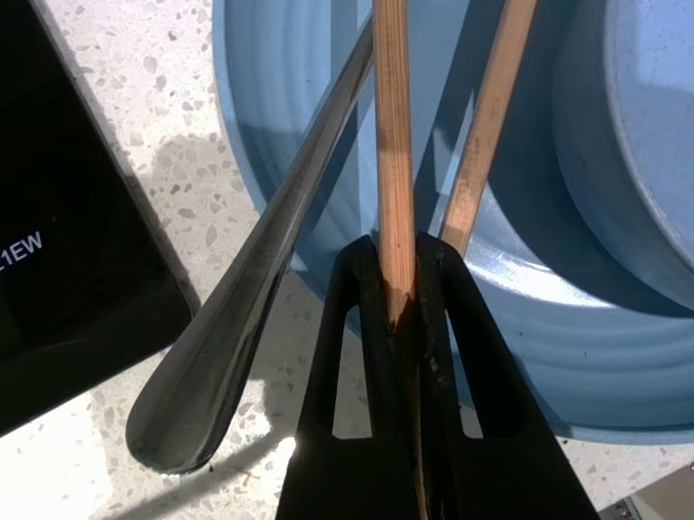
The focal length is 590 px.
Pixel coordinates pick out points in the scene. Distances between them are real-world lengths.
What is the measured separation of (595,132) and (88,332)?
0.141m

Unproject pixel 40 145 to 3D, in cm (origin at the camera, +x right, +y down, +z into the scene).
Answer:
(-8.9, -3.3, 17.0)

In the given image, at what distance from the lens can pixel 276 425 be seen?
0.558 ft

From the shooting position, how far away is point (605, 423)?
13.7cm

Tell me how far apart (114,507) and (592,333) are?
14.8cm

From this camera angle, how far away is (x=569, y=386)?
14.7cm

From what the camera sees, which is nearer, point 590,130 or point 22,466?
point 590,130

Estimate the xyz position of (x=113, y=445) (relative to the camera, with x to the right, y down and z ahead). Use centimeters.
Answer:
(-7.1, 5.6, 17.3)

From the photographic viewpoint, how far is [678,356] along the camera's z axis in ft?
0.489

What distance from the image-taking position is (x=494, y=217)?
161 mm

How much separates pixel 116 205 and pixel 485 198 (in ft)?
0.340

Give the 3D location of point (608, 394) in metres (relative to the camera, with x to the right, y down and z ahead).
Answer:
(0.065, 0.034, 0.145)

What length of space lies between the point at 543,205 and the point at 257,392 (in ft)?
0.318

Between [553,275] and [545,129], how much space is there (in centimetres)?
4.0

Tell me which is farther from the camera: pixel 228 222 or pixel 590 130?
pixel 228 222

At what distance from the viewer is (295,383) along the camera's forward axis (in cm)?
17.0

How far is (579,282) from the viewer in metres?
0.159

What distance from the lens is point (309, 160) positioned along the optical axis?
13.3cm

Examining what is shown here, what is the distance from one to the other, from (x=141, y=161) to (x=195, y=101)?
0.95 inches

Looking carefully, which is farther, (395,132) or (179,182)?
(179,182)

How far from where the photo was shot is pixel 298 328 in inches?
6.70
